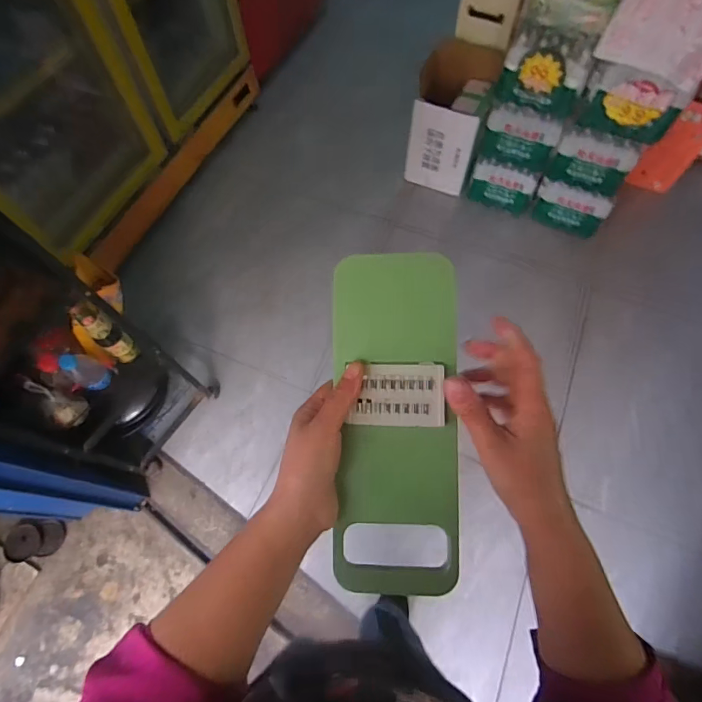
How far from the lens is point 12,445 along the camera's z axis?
0.872 m

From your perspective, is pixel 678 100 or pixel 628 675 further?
pixel 678 100

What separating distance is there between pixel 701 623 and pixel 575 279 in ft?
3.814

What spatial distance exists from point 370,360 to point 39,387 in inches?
35.26

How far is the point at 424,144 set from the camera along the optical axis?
5.328 feet

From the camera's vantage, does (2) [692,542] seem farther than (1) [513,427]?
Yes

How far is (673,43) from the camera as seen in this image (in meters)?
1.090

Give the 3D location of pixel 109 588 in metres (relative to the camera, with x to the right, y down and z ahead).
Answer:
(-0.697, 0.686, 1.223)

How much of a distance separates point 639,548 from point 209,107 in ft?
7.133

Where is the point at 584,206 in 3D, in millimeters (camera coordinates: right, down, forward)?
(855, -531, 1553)

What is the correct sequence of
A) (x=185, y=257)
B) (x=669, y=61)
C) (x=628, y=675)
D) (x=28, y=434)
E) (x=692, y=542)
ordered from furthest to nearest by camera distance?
1. (x=185, y=257)
2. (x=692, y=542)
3. (x=669, y=61)
4. (x=28, y=434)
5. (x=628, y=675)

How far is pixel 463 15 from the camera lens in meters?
1.413

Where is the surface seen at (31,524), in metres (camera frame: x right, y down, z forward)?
(-0.959, 0.520, 1.271)

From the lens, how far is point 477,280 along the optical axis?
187.0 centimetres

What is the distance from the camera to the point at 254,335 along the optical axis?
5.161ft

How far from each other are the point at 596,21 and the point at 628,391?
40.02 inches

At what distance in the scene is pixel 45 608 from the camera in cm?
121.1

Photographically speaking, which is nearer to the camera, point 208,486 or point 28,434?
point 28,434

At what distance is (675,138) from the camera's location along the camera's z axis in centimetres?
155.2

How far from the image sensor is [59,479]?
1.025 metres

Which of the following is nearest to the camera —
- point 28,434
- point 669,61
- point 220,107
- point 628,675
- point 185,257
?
point 628,675

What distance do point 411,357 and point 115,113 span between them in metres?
1.734

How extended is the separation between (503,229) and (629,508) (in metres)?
1.114
